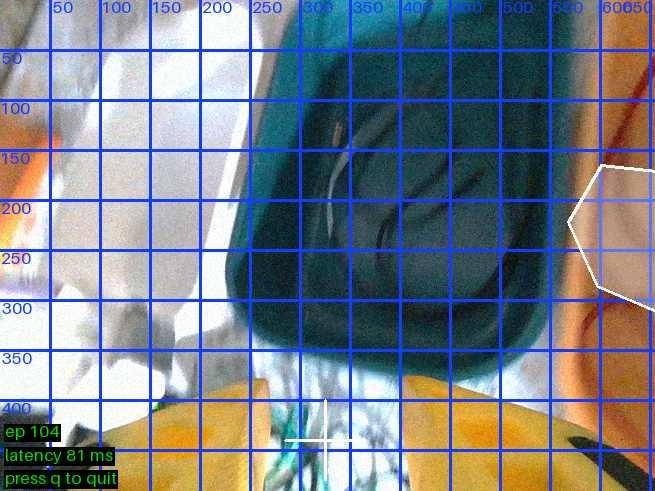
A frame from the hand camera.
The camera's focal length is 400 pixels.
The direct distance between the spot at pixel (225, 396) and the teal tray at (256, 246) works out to 16.2 cm.
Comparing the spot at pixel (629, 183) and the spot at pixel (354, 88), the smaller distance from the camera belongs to the spot at pixel (629, 183).
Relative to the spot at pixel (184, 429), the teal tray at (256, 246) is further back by 16.7 cm.
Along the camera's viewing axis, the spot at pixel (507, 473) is 5.8 cm out.
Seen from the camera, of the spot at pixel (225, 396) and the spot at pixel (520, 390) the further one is the spot at pixel (520, 390).
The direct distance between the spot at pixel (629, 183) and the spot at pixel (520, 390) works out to 12.4 cm.
